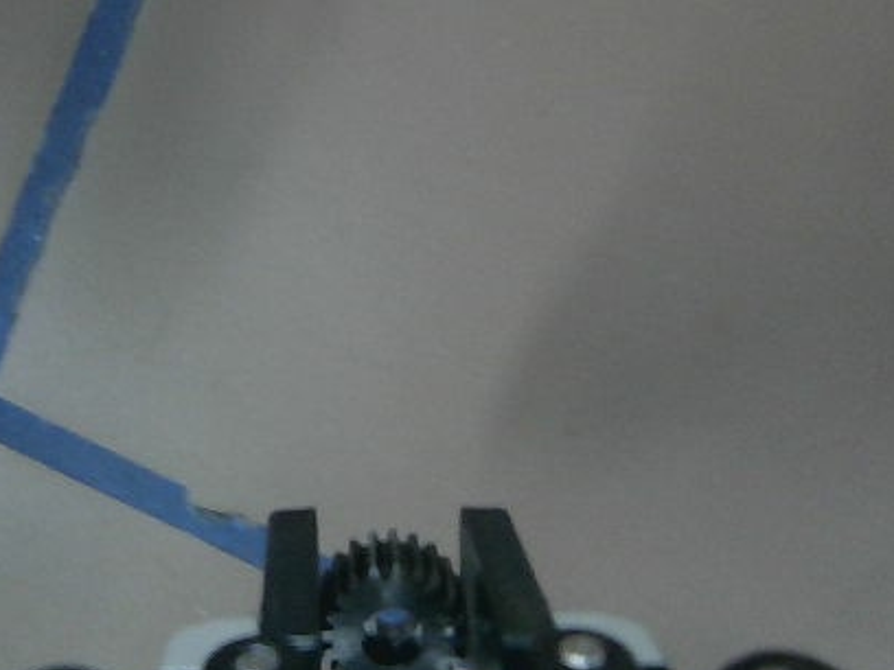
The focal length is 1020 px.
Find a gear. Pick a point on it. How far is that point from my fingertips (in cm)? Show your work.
Where the fingertips would meet: pixel (388, 574), depth ~ 16.0 cm
Gear: pixel (393, 611), depth ~ 13.5 cm
Ahead = object depth - fingertip depth = 13.5 - 16.0 = -2.5 cm
Right of the fingertips ~ -0.1 cm
Down from the fingertips ~ -0.4 cm
Straight-line distance = sqrt(ahead**2 + right**2 + down**2) = sqrt((-2.5)**2 + (-0.1)**2 + (-0.4)**2) = 2.5 cm
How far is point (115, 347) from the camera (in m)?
0.225
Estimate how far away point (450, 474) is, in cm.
21.9
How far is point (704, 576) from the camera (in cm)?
21.5
